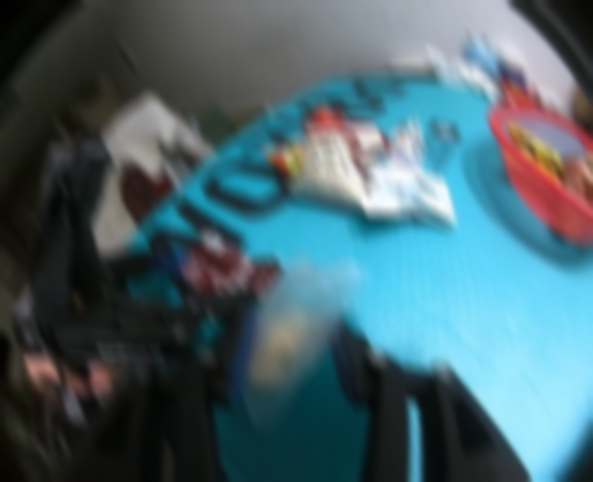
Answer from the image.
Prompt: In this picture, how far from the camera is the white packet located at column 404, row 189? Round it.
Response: Relative to the camera, the white packet located at column 404, row 189 sits at a depth of 14 cm.

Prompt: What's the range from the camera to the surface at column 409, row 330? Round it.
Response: The distance from the camera to the surface at column 409, row 330 is 12 cm.

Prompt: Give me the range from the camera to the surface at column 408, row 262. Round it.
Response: The surface at column 408, row 262 appears at a camera distance of 14 cm.

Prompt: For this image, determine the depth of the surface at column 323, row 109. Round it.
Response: From where the picture was taken, the surface at column 323, row 109 is about 27 cm away.

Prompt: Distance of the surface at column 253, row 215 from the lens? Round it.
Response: The surface at column 253, row 215 appears at a camera distance of 23 cm.

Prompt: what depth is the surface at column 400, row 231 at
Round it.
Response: Judging by eye, the surface at column 400, row 231 is 16 cm from the camera.

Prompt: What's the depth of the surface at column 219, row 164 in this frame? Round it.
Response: The range from the camera to the surface at column 219, row 164 is 34 cm.

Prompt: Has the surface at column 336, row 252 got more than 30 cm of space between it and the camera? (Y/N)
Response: N

